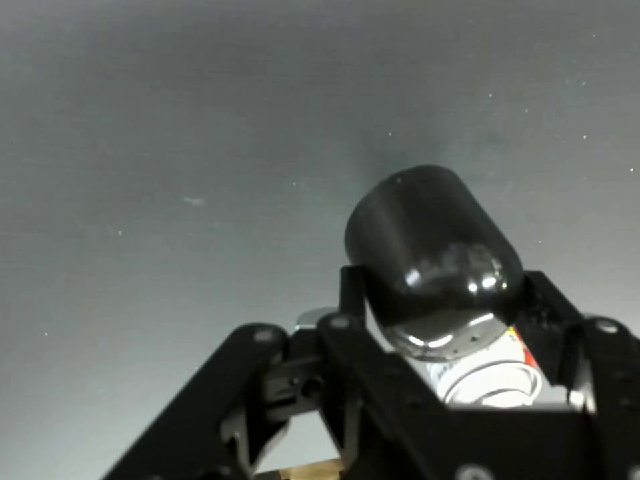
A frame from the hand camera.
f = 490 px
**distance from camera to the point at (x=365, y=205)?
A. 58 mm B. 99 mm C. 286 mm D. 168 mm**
D

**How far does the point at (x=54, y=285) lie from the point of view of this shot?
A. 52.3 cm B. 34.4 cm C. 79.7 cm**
B

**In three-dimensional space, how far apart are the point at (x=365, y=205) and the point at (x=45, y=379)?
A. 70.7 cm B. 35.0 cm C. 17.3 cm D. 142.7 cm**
B

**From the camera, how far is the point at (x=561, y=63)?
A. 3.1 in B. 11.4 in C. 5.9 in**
B

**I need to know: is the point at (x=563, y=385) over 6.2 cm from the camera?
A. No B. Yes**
B

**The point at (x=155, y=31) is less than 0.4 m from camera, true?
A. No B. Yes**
B

